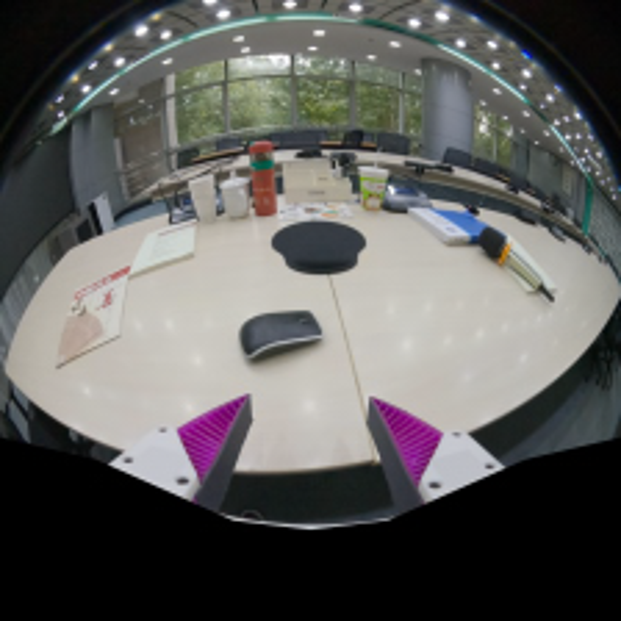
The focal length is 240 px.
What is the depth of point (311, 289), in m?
0.403
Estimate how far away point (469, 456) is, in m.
0.072
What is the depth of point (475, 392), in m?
0.246
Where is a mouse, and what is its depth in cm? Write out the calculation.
Pixel: (261, 336)
Edge pixels: (243, 342), (314, 319)
Span in the image = √((314 - 243)² + (342 - 319)²) = 75 px
Physical span ≈ 9.8 cm
Distance from the camera = focal length · physical span / span in the image = 240 · 9.8 / 75 = 31.4 cm
